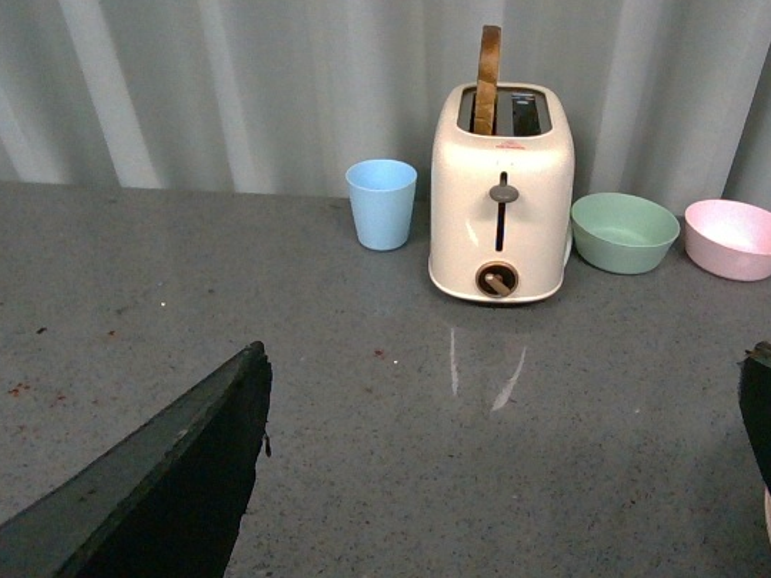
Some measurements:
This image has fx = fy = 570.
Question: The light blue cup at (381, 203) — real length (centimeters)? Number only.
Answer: 10.8

